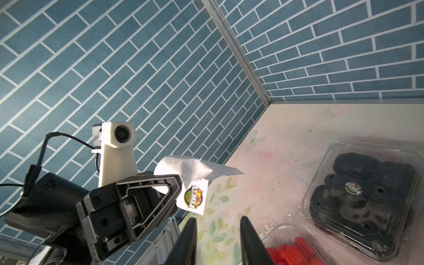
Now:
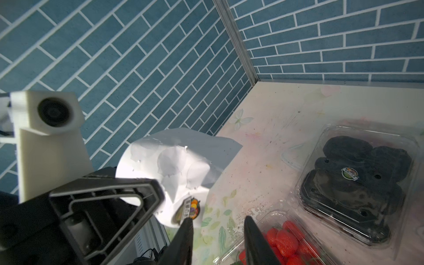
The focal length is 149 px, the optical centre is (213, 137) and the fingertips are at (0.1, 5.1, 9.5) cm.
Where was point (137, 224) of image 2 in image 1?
[164, 206]
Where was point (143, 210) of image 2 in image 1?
[169, 195]
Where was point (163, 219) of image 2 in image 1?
[179, 203]
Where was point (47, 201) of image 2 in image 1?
[114, 187]
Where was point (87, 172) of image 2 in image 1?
[135, 173]
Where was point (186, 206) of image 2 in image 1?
[194, 193]
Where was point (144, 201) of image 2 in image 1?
[170, 188]
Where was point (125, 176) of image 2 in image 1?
[159, 173]
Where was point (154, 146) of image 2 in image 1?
[180, 157]
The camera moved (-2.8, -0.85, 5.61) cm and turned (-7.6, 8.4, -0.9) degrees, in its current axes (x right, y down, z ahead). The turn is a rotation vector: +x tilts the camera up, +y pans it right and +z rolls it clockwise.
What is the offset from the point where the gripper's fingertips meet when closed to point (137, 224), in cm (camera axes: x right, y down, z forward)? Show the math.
Same point in image 1: (164, 206)
Lens distortion: small
Without the rotation = (164, 206) rotated by (7.6, -8.4, 0.9) degrees = (141, 186)
Shift in y = 186 - 224 = -38 px
Pixels from centre = 186 - 137 = 49 px
Depth = (focal length * move down - pixels from centre * move ahead) / shift = (149 * (-0.85) - 49 * 5.61) / (-38) = (-126.65 - 274.89) / (-38) = -401.54 / (-38) = 10.6 cm
Right of the camera: about -5.5 cm
Down from the camera: about 5.8 cm
Offset = (right, down, depth) - fingertips = (-5.5, 5.8, 10.6) - (0.1, 5.1, 9.5) = (-5.6, 0.7, 1.1) cm
Between the fingers? no
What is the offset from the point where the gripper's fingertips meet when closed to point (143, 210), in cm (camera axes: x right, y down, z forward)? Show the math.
Same point in image 1: (169, 195)
Lens distortion: small
Without the rotation = (169, 195) rotated by (7.6, -8.4, 0.9) degrees = (146, 175)
Shift in y = 175 - 210 = -35 px
Pixels from centre = 175 - 137 = 38 px
Depth = (focal length * move down - pixels from centre * move ahead) / shift = (149 * (-0.85) - 38 * 5.61) / (-35) = (-126.65 - 213.18) / (-35) = -339.83 / (-35) = 9.7 cm
Right of the camera: about -4.6 cm
Down from the camera: about 4.5 cm
Offset = (right, down, depth) - fingertips = (-4.6, 4.5, 9.7) - (0.1, 5.1, 9.5) = (-4.7, -0.6, 0.2) cm
Between the fingers? maybe
